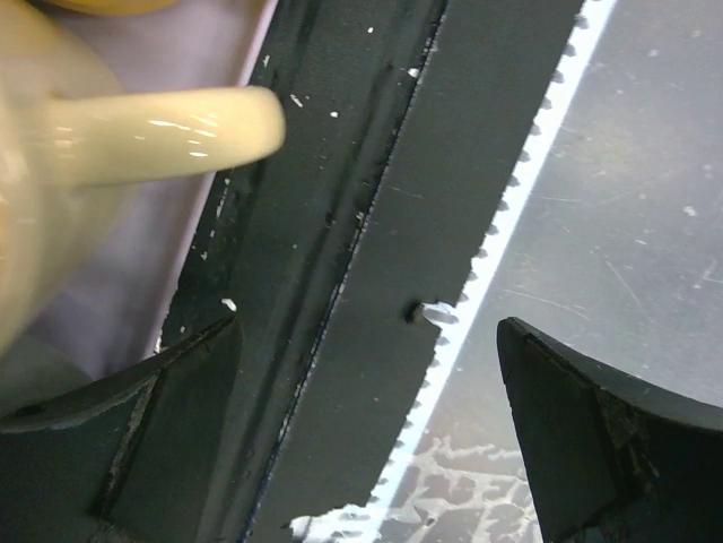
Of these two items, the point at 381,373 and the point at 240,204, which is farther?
the point at 381,373

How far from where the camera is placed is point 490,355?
0.684 ft

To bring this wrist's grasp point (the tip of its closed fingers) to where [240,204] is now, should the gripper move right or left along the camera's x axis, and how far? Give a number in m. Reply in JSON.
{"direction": "left", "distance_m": 0.046}

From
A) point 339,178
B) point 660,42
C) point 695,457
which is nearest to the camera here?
point 695,457

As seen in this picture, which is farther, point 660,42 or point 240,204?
point 660,42

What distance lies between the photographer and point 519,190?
7.28 inches

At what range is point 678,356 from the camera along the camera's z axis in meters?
0.247

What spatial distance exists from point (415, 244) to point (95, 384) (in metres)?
0.121

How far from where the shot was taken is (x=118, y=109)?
3.07 inches

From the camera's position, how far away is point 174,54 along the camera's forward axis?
137mm

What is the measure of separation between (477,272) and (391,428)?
3.22 inches

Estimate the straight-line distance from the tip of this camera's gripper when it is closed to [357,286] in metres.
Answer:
0.031

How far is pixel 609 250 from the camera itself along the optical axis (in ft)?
0.687

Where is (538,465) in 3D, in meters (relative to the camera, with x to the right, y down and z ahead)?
(0.044, 0.050, 0.114)

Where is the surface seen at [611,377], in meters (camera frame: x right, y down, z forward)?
(0.052, 0.022, 0.092)

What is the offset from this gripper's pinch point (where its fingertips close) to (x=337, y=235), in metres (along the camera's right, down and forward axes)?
(-0.012, -0.033, 0.021)

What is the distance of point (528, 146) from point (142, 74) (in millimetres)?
143

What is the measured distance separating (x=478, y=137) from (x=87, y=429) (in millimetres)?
156

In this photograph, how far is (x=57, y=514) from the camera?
0.218 feet

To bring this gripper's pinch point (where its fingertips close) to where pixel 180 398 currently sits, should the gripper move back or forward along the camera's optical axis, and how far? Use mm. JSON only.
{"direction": "back", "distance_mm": 46}

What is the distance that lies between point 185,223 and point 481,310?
12.8 centimetres

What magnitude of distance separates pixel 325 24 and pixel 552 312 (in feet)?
0.520

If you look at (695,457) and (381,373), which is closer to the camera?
(695,457)

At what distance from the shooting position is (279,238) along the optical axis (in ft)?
0.538

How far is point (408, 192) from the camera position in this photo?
17.1cm

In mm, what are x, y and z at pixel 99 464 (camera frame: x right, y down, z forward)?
(-45, 32, 73)

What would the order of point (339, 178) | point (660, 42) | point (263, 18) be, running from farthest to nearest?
point (660, 42)
point (339, 178)
point (263, 18)
